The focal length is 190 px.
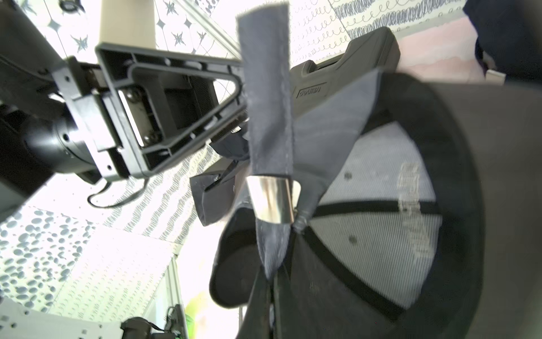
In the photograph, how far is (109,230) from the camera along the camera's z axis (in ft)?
1.95

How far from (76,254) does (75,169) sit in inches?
24.66

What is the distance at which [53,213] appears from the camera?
51.9cm

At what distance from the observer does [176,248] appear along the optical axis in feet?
2.36

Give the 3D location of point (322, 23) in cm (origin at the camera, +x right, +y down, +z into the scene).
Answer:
(12.5, -30.8, 44.0)

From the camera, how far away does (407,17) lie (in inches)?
13.51

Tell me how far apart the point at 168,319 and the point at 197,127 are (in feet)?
2.01

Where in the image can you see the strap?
[268,87]

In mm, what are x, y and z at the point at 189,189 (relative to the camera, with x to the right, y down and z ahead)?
(-293, 84, 703)

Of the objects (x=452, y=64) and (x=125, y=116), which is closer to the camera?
(x=125, y=116)

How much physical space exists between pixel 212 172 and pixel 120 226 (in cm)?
35.5

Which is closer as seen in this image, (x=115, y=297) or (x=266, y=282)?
(x=266, y=282)

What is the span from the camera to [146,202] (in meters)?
0.64

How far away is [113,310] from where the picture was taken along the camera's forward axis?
643 mm

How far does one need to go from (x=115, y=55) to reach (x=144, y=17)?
6.2cm

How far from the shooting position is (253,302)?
69mm

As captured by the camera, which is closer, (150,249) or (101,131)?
(101,131)

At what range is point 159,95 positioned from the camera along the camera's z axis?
0.361 feet

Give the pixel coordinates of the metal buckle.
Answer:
[271,202]
